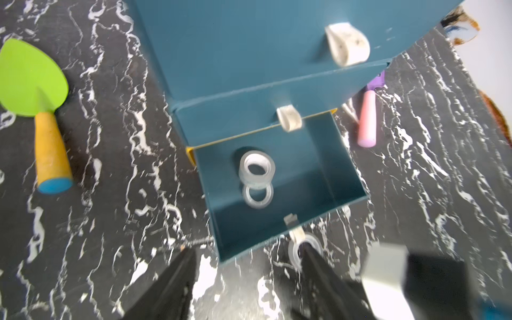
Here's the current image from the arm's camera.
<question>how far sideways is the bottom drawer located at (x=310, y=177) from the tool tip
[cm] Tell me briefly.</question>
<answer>Roughly 8.9 centimeters to the right.</answer>
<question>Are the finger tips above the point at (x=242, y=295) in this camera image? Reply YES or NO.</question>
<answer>YES.</answer>
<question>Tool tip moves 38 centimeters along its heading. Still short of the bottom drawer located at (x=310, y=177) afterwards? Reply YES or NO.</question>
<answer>NO.</answer>
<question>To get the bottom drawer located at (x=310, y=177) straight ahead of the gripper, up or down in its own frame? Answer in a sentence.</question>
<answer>It's down in the gripper's frame.</answer>
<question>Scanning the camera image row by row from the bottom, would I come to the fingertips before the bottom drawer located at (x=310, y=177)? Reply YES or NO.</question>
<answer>YES.</answer>
